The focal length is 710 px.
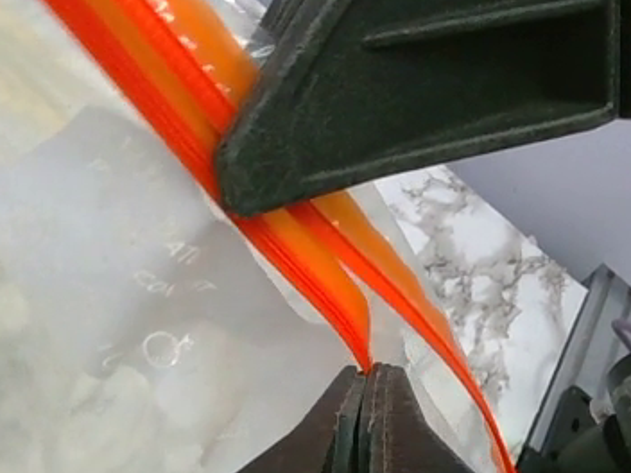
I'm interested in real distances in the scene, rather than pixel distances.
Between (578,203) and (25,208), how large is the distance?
19.95 inches

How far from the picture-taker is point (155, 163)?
1.646ft

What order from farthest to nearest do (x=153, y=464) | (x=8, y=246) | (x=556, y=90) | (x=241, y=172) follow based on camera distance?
(x=8, y=246)
(x=153, y=464)
(x=556, y=90)
(x=241, y=172)

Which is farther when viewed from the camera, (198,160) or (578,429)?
(578,429)

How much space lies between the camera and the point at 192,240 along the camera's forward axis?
47.3 centimetres

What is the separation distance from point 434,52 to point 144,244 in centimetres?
35.0

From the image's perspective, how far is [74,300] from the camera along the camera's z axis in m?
0.406

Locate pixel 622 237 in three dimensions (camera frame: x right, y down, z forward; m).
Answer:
(0.312, 0.000, 0.685)

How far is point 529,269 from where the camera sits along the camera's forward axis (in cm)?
65.1

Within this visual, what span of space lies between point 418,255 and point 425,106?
1.492 feet

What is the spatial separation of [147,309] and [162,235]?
5.7 centimetres

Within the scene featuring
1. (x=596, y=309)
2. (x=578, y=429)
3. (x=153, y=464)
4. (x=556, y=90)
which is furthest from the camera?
(x=596, y=309)

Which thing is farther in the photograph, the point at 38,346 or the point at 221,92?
the point at 38,346

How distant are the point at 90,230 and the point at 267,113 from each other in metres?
0.349

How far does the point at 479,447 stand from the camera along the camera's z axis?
468mm

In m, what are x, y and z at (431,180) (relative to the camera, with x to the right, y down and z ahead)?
(0.111, -0.054, 0.671)

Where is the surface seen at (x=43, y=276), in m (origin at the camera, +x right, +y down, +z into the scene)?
(-0.148, 0.023, 0.406)

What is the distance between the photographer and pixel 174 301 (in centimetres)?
43.9

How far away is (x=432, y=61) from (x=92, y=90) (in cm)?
44.5

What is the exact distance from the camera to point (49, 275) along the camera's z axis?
40.9 cm

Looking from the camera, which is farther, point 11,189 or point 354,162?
point 11,189

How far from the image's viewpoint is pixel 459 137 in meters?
0.134

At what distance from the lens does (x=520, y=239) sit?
2.237ft
